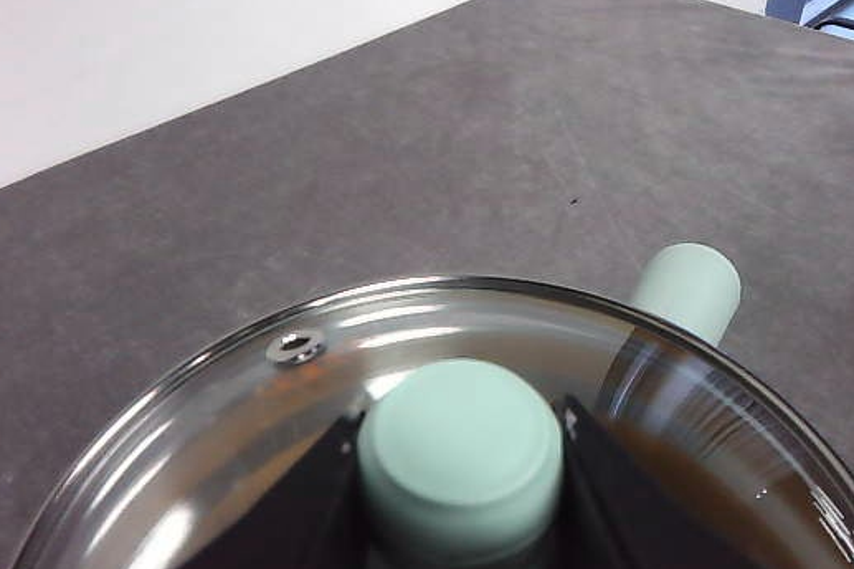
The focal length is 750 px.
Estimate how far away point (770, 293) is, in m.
0.416
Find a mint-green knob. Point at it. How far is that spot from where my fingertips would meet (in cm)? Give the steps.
Where the fingertips would meet: at (467, 427), depth ≈ 12.3 cm
Mint-green knob: at (458, 449), depth ≈ 10.8 cm
Forward = object depth − fingertip depth = 10.8 − 12.3 = -1.5 cm
Right of the fingertips ≈ -0.1 cm
Down from the fingertips ≈ -0.1 cm
Distance = √(forward² + right² + down²) = √((-1.5)² + (-0.1)² + (-0.1)²) = 1.5 cm
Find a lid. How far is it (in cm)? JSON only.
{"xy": [182, 462], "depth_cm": 16.1}
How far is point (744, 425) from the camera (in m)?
0.165
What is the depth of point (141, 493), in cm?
15.5
